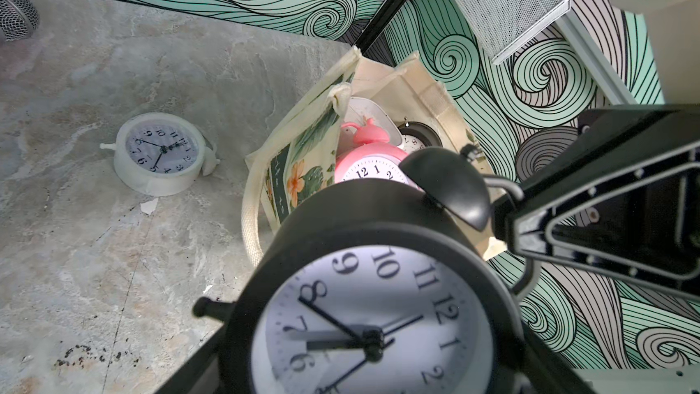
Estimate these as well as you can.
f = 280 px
(1) Which half of the picture would contain the round white clock near (160, 153), right or left, after a flip that keeps the left and right edges where they are?
A. right B. left
Solution: B
(2) If your gaze crosses the photo side to side and lands on the round white clock near (160, 153) earlier than the white square-cornered clock near (368, 109), which edge is it heading toward, left or right?
A. right B. left
Solution: A
